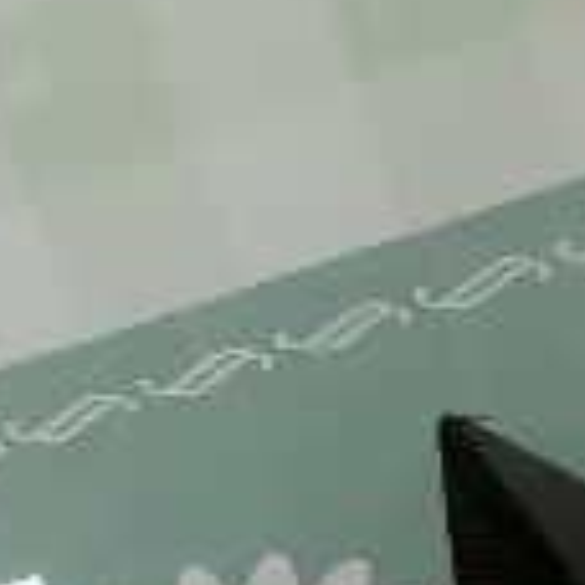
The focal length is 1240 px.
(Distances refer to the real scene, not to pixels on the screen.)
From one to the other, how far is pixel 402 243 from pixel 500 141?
0.03 metres

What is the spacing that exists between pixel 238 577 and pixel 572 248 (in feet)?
0.39

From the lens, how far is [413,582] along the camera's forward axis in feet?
1.07

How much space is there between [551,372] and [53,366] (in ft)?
0.39

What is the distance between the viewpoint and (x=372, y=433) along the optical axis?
0.30 meters

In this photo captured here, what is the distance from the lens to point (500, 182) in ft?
0.92

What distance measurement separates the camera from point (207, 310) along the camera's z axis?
0.29 meters

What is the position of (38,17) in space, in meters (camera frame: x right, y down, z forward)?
(-0.053, -0.058, 0.255)

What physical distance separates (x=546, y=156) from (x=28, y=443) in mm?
140

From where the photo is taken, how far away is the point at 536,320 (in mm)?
297

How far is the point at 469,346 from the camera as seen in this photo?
0.30 metres

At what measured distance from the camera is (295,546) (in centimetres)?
31.7

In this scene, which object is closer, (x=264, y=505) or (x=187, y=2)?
(x=187, y=2)

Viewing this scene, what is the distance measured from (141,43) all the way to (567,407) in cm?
13.7

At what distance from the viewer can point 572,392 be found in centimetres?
30.6

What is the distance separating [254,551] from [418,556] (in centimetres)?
4.3

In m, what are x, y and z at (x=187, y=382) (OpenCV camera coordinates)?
(-0.025, 0.022, 0.295)

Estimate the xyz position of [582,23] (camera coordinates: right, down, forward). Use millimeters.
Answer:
(62, -58, 267)

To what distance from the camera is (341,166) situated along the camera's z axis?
10.85 inches
